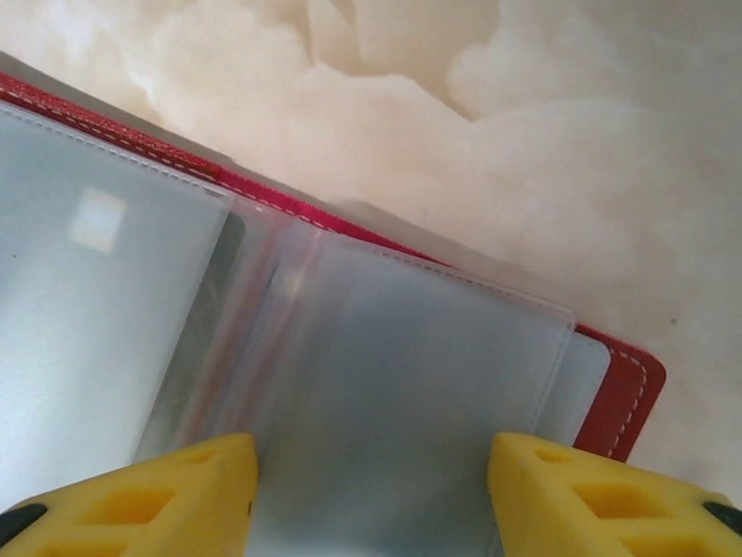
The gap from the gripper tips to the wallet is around 4.9 cm.
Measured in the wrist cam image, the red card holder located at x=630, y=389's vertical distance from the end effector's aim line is 1.1 cm up.
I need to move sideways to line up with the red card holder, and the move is 5.3 cm right.
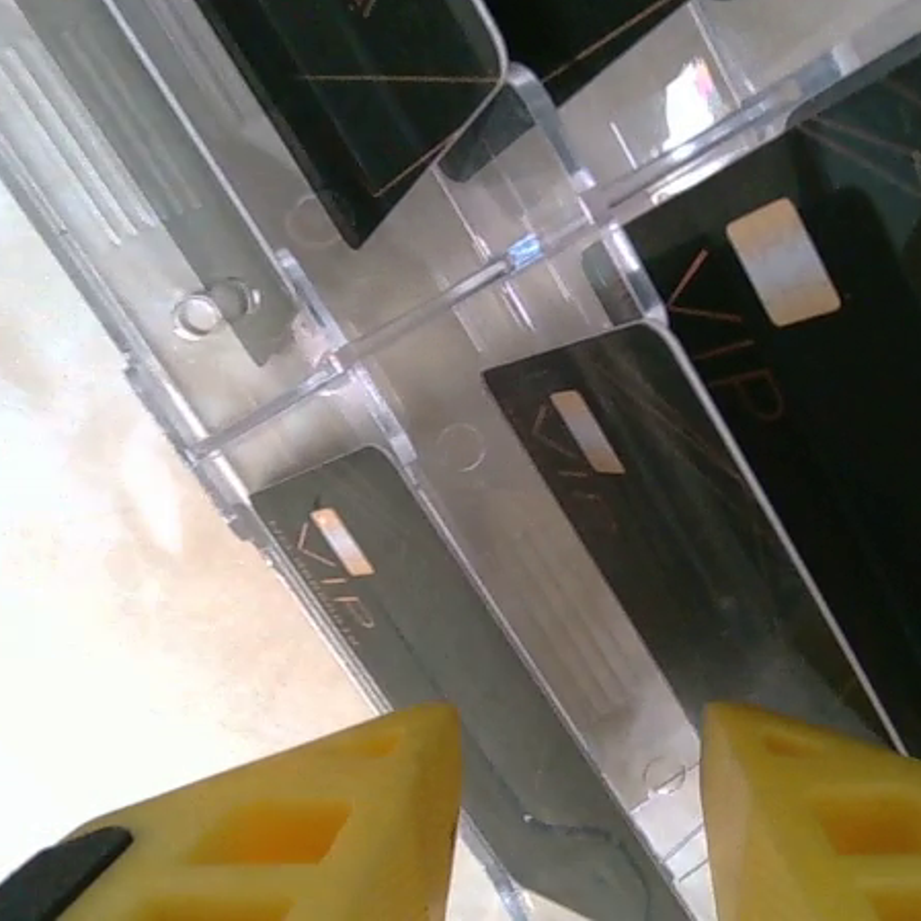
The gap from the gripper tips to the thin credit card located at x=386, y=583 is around 3.6 cm.
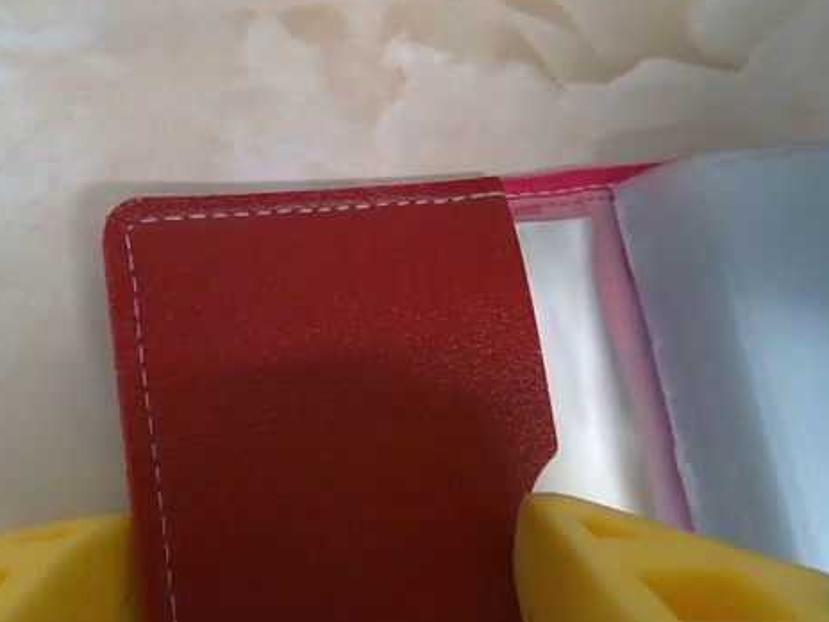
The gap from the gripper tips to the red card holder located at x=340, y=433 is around 1.3 cm.
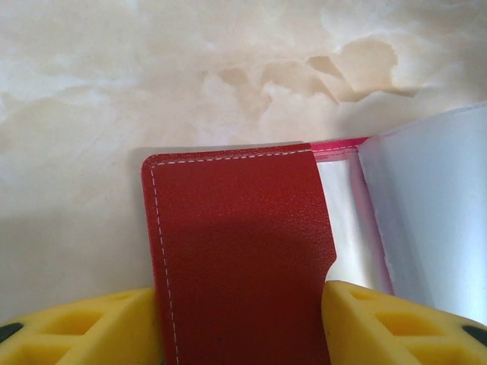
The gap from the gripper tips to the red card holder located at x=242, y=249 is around 1.5 cm.
